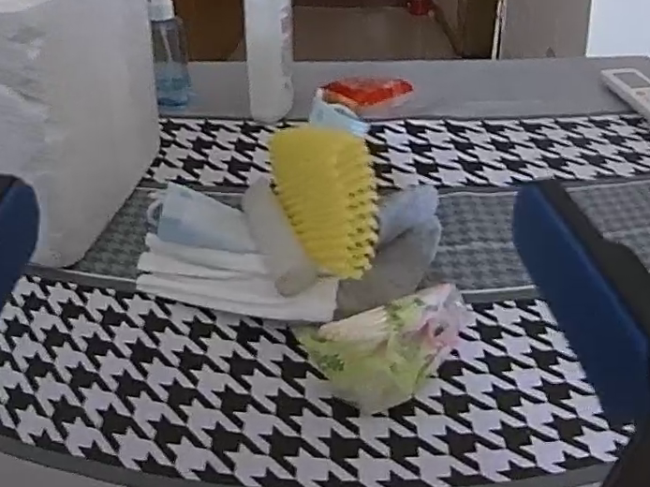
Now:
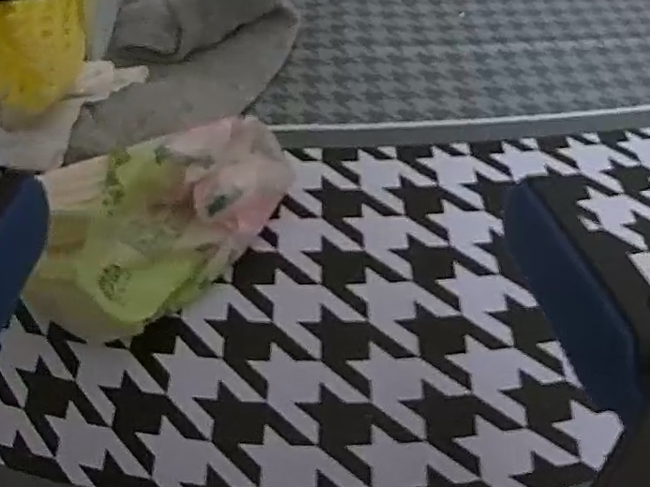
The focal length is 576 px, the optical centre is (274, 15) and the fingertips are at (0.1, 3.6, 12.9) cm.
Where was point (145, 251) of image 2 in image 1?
[405, 357]
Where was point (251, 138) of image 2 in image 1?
[452, 295]
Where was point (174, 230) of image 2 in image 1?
[416, 346]
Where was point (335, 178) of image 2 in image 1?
[483, 319]
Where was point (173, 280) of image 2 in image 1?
[416, 373]
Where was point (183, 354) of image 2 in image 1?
[420, 415]
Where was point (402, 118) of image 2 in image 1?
[514, 284]
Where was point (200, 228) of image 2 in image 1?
[428, 345]
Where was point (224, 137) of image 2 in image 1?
[445, 294]
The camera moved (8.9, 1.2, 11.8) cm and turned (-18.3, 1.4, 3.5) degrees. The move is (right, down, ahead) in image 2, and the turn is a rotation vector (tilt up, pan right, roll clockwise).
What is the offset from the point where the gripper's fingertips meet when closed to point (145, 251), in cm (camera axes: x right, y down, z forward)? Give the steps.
In image 1: (405, 357)
Lens distortion: too large to triangulate
Estimated depth ≈ 12.9 cm
Right of the camera ≈ -3.1 cm
Down from the camera ≈ 5.7 cm
From the fingertips = (right, down, depth) - fingertips = (-3.1, 5.7, 12.9) - (0.1, 3.6, 12.9) = (-3.2, 2.1, 0.0) cm
Is that point where the fingertips would close? no
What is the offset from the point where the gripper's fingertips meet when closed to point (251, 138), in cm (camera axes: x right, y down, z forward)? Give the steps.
In image 1: (452, 295)
Lens distortion: too large to triangulate
Estimated depth ≈ 15.0 cm
Right of the camera = (x - centre x) × depth / focal length = (251 - 274) × 15.0 / 576 = -0.6 cm
Down from the camera = (y - centre y) × depth / focal length = (138 - 15) × 15.0 / 576 = 3.2 cm
From the fingertips = (right, down, depth) - fingertips = (-0.6, 3.2, 15.0) - (0.1, 3.6, 12.9) = (-0.7, -0.4, 2.1) cm
Is that point where the fingertips would close? no
